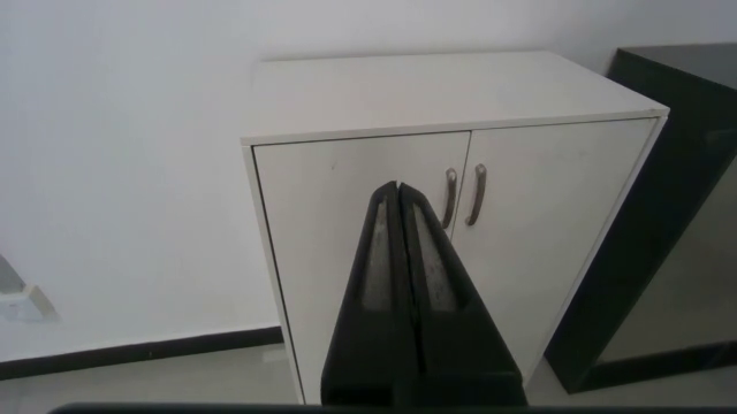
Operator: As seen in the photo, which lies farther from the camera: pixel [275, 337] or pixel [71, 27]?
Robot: pixel [275, 337]
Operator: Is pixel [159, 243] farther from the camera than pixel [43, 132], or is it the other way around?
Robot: pixel [159, 243]
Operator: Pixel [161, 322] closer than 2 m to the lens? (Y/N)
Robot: Y
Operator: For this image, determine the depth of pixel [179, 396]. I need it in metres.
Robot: 0.86 m
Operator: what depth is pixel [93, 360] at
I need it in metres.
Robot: 0.88 m
